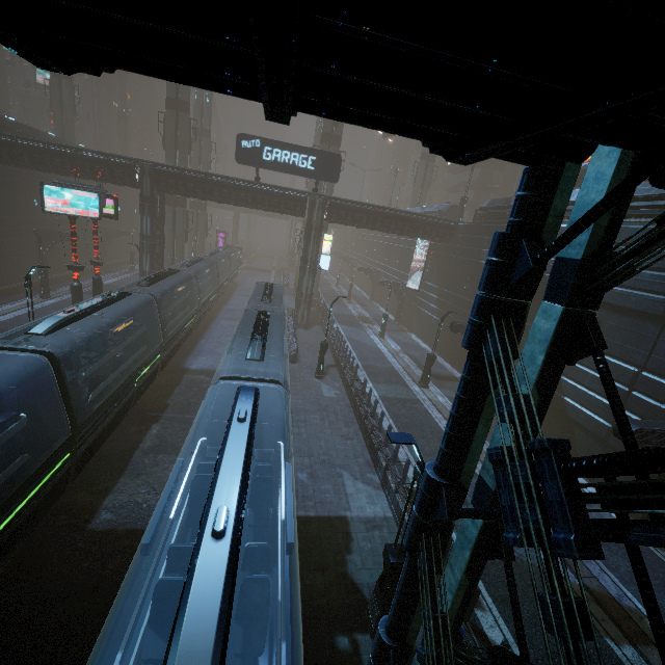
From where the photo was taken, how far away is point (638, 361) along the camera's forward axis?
14.6 meters

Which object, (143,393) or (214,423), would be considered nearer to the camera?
(214,423)

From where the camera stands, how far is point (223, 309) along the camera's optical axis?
38188 millimetres

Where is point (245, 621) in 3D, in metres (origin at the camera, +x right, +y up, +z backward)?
(-1.31, -4.37, -5.02)

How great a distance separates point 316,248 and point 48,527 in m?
24.7

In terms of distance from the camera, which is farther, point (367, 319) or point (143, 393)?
point (367, 319)

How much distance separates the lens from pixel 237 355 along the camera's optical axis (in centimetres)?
1313

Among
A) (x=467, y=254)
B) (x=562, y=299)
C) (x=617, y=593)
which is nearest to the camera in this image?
(x=562, y=299)

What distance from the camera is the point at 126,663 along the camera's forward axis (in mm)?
5434

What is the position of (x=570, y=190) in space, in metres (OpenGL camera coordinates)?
(2.32, 1.38, -3.23)

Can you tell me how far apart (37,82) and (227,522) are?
227 feet

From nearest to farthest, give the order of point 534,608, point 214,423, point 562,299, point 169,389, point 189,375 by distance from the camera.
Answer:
point 562,299 < point 214,423 < point 534,608 < point 169,389 < point 189,375

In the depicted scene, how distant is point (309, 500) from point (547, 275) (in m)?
18.3

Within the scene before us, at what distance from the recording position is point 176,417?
1738 cm

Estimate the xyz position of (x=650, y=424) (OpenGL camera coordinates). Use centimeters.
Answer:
(1093, -315, -1141)

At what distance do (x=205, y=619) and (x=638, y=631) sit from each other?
13.0 meters

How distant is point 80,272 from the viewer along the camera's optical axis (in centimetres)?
3881

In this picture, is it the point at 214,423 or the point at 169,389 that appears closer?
the point at 214,423

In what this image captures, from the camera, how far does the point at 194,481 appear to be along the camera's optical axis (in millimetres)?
6746

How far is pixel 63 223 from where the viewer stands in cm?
3669

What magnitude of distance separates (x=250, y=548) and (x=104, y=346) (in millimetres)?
11374

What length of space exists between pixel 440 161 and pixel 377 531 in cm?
7936

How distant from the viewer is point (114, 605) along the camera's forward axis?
899 cm
